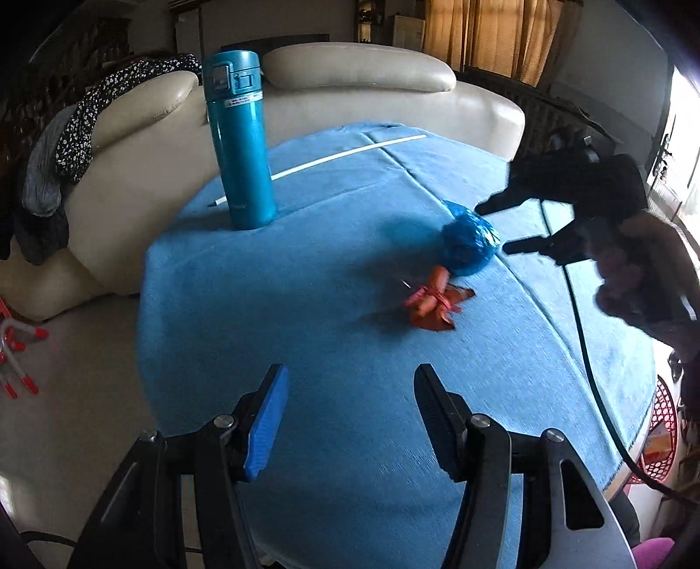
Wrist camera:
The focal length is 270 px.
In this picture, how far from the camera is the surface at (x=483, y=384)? 20.8 cm
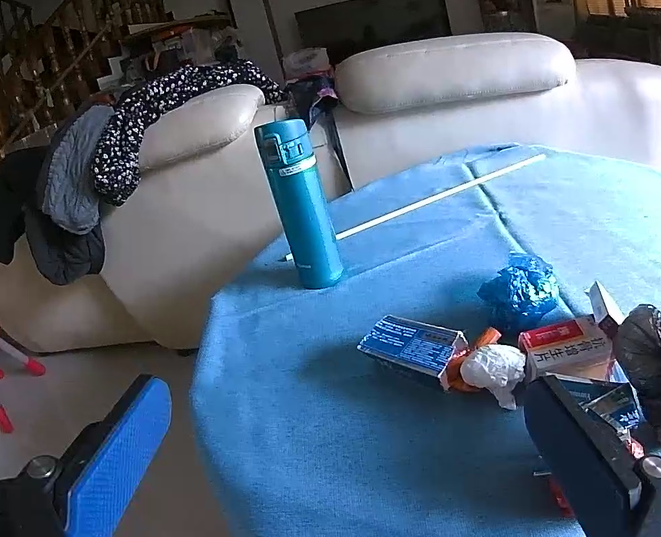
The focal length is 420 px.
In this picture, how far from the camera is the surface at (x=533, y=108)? 77.5 cm
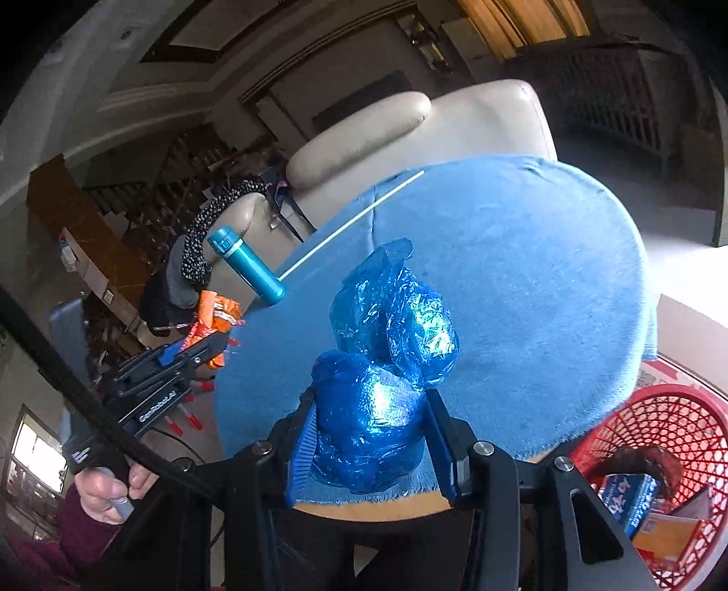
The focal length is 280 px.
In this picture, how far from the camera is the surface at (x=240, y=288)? 116.4 cm
